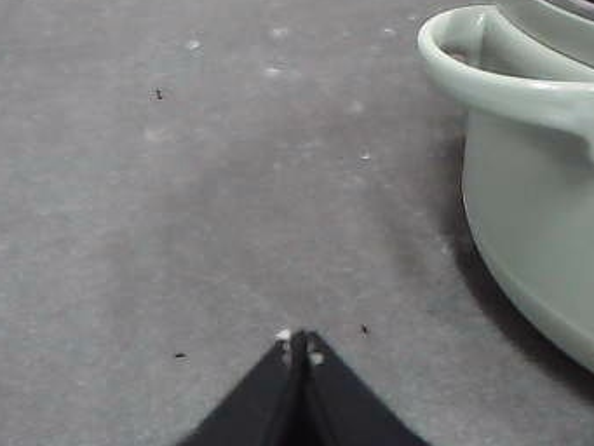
Q: What's the range from the camera to the point at (x=579, y=276)?
A: 24.1 cm
Q: The point at (x=570, y=11) or the point at (x=269, y=133), which one's closer?
A: the point at (x=570, y=11)
Q: Please identify which of the point at (x=391, y=338) and the point at (x=112, y=164) is nearest the camera.
A: the point at (x=391, y=338)
Q: Compute the depth of the point at (x=166, y=338) in camera coordinates.
A: 31.8 cm
Q: Can you measure the point at (x=236, y=202) to the point at (x=112, y=164)?
A: 8.5 cm
Q: What distance is there between the point at (x=166, y=338) and the point at (x=269, y=133)?
A: 17.0 cm
